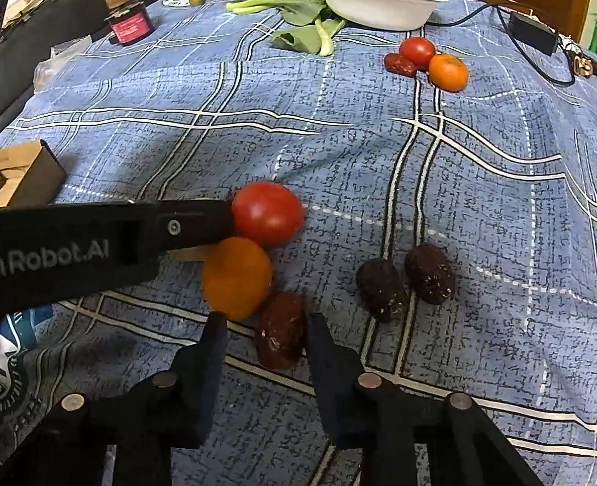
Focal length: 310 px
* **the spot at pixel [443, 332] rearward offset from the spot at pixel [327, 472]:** 2 centimetres.
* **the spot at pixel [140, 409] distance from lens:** 6 centimetres.
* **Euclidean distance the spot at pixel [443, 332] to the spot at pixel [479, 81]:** 20 centimetres.
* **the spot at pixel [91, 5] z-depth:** 70 centimetres.
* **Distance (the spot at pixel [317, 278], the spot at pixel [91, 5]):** 132 centimetres.
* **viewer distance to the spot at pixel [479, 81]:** 20 centimetres.
